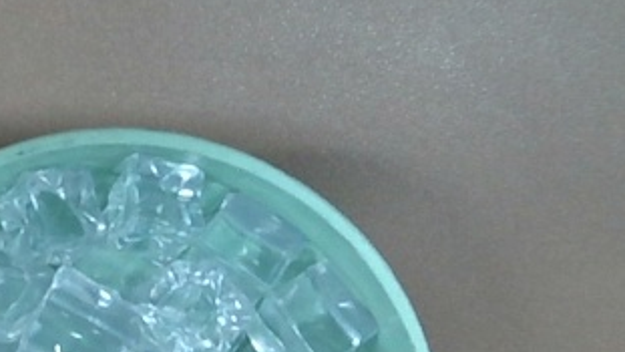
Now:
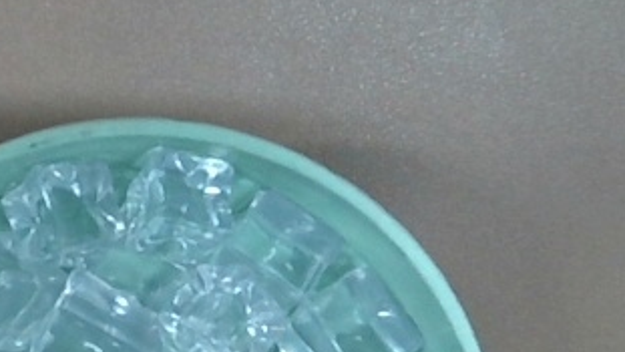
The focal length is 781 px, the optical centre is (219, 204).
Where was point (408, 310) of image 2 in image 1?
[364, 301]
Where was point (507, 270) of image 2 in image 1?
[461, 265]
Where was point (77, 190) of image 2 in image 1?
[62, 193]
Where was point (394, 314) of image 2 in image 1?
[353, 305]
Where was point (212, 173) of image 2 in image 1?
[185, 178]
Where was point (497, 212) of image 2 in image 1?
[451, 211]
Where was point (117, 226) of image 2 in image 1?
[99, 226]
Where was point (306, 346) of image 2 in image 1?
[273, 335]
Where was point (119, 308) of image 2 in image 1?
[102, 301]
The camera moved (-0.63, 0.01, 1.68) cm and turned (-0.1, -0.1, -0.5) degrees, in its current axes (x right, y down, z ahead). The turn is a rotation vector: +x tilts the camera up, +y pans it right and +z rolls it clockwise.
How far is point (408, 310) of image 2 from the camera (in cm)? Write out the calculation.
Same point in image 1: (364, 301)
Lens distortion: small
With the camera's turn undone = (364, 301) rotated by (0.1, 0.1, 0.5) degrees = (365, 301)
Parallax in x = 365 - 408 = -43 px
Pixels from centre = 365 - 219 = 146 px
Depth = (focal length * move right - pixels from centre * move ahead) / parallax = (781 * (-0.63) - 146 * 1.68) / (-43) = (-492.03 - 245.28) / (-43) = -737.31 / (-43) = 17.1 cm
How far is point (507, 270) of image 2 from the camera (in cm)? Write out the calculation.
Same point in image 1: (461, 265)
Lens distortion: small
With the camera's turn undone = (461, 265) rotated by (0.1, 0.1, 0.5) degrees = (462, 266)
Parallax in x = 462 - 507 = -45 px
Pixels from centre = 462 - 219 = 243 px
Depth = (focal length * move right - pixels from centre * move ahead) / parallax = (781 * (-0.63) - 243 * 1.68) / (-45) = (-492.03 - 408.24) / (-45) = -900.27 / (-45) = 20.0 cm
